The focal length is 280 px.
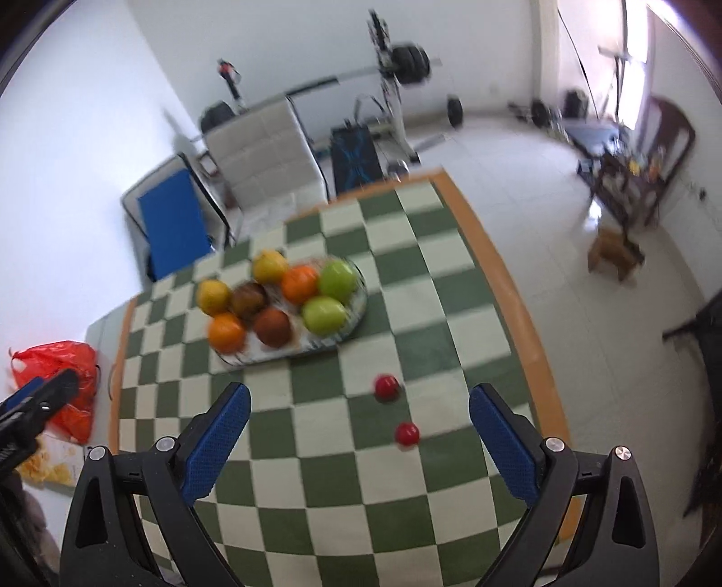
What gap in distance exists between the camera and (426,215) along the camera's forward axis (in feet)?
1.595

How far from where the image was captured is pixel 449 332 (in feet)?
1.231

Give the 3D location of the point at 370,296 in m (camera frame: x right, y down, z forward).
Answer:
(0.018, -0.016, 0.431)

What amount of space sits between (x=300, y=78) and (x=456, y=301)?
202.0 cm

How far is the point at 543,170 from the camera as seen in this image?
4.819 feet

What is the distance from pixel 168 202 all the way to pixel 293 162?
1.821ft

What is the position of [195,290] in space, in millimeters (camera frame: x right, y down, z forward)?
(-362, -37, 541)

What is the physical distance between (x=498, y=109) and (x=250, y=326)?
275.6cm

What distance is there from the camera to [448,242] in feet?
1.467

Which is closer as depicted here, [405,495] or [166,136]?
[405,495]

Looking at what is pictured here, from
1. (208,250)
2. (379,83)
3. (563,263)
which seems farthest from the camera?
(379,83)

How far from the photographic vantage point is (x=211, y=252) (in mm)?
1019

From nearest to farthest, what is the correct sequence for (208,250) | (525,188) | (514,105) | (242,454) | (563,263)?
1. (242,454)
2. (208,250)
3. (563,263)
4. (525,188)
5. (514,105)

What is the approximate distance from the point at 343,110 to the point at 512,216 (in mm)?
1445

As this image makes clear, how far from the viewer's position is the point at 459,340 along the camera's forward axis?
1.202 feet

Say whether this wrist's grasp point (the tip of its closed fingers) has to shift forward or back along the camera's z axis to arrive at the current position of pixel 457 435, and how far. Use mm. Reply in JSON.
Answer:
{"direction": "forward", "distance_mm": 179}

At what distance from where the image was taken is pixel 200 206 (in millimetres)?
1033

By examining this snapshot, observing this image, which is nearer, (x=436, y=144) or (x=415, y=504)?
(x=415, y=504)

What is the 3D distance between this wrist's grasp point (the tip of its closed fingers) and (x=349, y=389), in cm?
25.3

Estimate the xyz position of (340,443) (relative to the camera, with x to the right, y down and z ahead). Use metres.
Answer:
(-0.024, 0.179, 0.336)

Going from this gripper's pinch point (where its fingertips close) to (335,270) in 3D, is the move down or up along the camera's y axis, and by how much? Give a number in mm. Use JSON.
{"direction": "up", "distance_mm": 88}

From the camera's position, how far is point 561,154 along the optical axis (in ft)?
4.995

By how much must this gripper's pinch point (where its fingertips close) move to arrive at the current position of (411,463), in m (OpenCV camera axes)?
(0.064, 0.158, 0.176)

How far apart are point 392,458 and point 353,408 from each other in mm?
86

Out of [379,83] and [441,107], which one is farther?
[441,107]

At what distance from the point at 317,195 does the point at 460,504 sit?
1098 mm

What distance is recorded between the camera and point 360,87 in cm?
158.6
